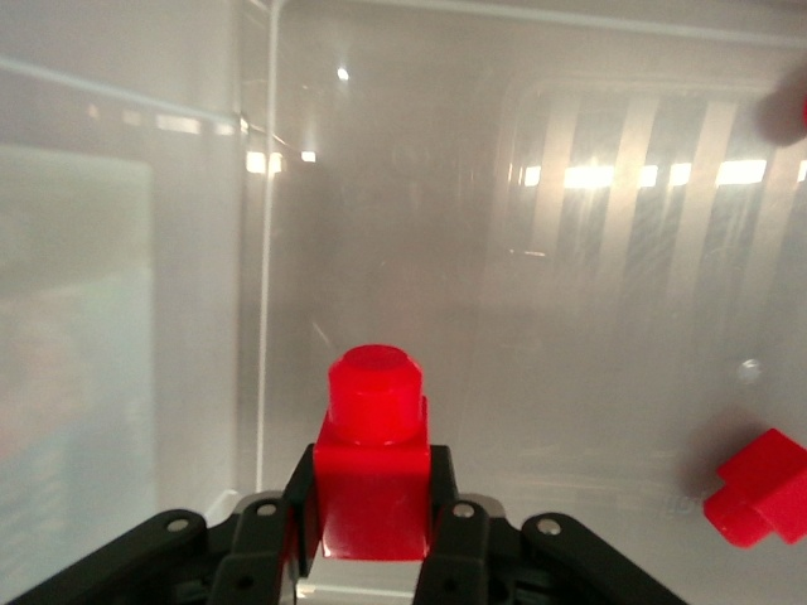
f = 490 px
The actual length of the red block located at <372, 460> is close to 2.5 inches.
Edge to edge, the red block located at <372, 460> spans 1.3 inches.
